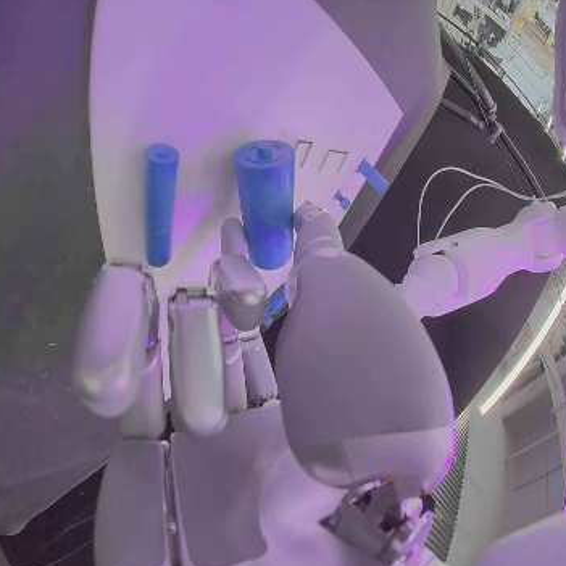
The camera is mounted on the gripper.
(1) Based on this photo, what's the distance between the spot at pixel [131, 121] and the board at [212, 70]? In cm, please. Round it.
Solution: about 4 cm
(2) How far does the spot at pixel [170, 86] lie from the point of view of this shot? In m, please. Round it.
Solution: about 0.07 m
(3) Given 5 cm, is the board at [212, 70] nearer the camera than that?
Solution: no
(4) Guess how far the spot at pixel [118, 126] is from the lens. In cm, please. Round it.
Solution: about 6 cm
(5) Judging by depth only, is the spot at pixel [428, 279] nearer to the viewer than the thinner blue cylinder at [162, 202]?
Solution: no
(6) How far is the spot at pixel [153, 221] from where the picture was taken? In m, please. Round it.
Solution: about 0.09 m
